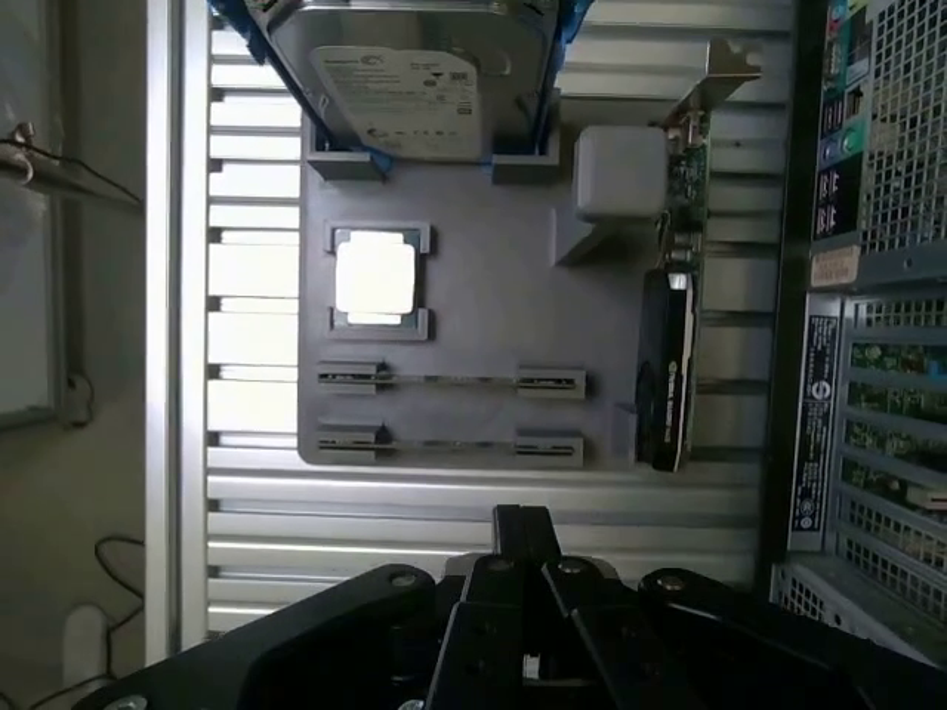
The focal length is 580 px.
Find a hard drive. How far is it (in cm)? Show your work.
Position in the image: (419, 80)
Edges: (293, 81), (551, 81)
Apparent size = 551 - 293 = 258 px
Real size: about 10.1 cm
Distance = focal length * real size / apparent size = 580 * 10.1 / 258 = 22.7 cm
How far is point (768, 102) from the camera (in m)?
0.326
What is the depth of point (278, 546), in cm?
34.7
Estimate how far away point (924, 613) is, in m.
0.248
